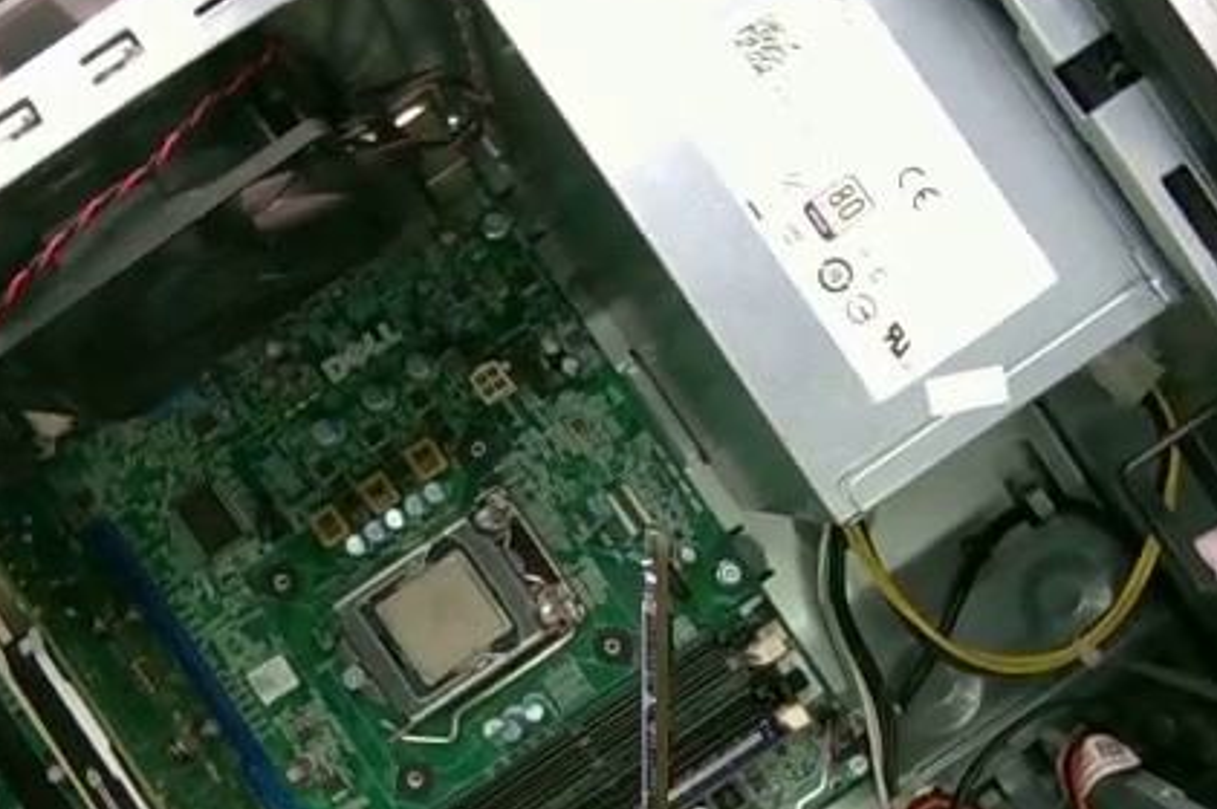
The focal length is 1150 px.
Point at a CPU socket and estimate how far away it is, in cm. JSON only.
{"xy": [475, 602], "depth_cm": 35.5}
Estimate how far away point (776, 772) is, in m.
0.36
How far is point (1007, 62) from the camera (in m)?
0.22
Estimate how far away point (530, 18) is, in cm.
22.0
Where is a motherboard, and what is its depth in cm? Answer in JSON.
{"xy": [270, 651], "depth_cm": 36.1}
